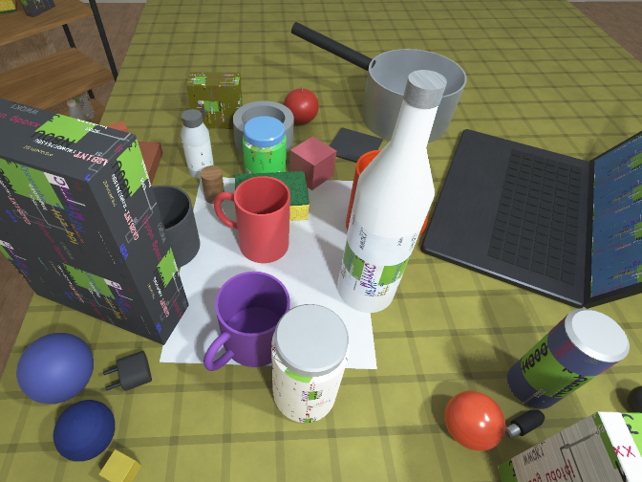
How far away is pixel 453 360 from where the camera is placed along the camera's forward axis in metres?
0.519

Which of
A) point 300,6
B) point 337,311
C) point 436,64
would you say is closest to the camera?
point 337,311

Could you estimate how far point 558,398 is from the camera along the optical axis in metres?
0.461

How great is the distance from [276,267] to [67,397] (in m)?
0.292

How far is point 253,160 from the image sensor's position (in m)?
0.634

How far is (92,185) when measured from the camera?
0.293 m

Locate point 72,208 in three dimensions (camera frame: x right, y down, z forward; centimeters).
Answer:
(-20.3, -2.7, 32.2)

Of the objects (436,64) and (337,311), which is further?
(436,64)

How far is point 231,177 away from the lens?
69.2cm

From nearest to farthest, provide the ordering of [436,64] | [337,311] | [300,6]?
[337,311], [436,64], [300,6]

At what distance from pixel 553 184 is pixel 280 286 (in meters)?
0.508

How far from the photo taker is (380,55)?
2.612 feet

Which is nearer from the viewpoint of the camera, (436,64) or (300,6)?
(436,64)

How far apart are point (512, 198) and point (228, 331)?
0.500m

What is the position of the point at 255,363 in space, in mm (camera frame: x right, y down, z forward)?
(-77, 143, 481)

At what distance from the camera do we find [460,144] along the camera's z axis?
77.2 cm

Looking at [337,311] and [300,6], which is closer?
[337,311]

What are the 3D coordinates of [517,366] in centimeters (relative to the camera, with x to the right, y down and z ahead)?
(21.5, 13.9, 48.8)

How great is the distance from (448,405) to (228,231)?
36.6cm

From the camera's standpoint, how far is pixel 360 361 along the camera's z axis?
1.658 ft

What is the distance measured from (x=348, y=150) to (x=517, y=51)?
579 millimetres

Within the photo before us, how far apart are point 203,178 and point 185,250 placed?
0.121 meters

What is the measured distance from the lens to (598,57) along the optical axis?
1.041 meters
